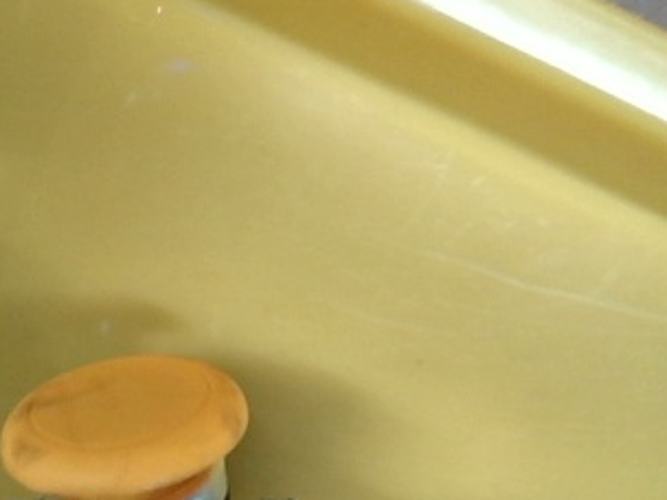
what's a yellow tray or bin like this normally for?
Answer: It's normally used to hold or carry loose items in one place.
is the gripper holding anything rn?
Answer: No object visible in its grip
How far back from the lens is point (235, 62)? No need to be exact.
Answer: 15 centimetres.
Is the orange-yellow cap seen at (126, 433) nearer to the camera than the tray floor seen at (159, 148), or the other way round?
Answer: The orange-yellow cap.
Tell me how far into the scene point (387, 49) sits, measured from the camera. No need to be exact.
Answer: 14 centimetres.
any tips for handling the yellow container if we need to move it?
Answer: Grip it by the raised edge and keep it level so nothing inside slides around.
Find the distance between point (174, 165) and the camera. No need to be exact.
Answer: 16 centimetres.
